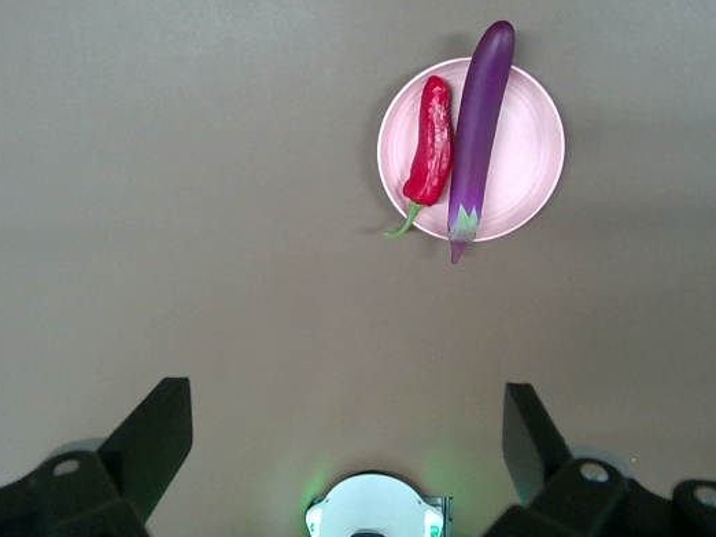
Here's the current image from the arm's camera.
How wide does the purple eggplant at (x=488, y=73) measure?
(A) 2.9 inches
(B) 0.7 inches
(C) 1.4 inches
C
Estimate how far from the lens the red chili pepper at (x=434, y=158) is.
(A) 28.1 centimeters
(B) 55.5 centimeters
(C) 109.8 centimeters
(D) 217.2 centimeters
B
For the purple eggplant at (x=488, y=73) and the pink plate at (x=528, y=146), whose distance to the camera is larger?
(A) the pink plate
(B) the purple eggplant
A
